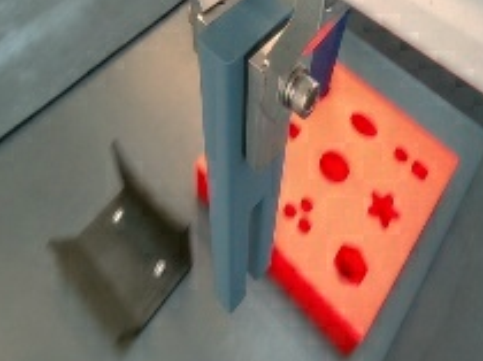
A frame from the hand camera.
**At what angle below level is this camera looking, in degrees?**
55

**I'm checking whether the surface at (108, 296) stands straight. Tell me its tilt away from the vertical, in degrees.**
39

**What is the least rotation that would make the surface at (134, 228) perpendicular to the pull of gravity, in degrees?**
3

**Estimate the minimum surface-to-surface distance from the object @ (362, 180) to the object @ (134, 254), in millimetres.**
91

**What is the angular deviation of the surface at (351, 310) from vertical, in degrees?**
90

